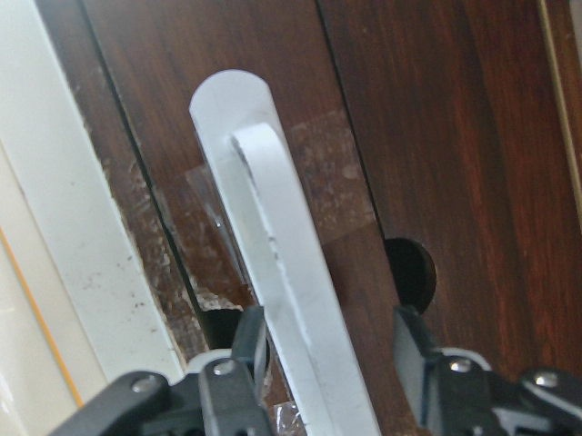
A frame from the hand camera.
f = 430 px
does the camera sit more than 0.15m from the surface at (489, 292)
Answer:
Yep
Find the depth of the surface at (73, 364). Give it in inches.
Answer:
6.2in
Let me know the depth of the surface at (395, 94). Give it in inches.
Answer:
6.8in
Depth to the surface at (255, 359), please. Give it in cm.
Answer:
11.8cm
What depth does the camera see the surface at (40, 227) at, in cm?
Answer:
14.9cm
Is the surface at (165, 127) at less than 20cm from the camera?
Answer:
Yep
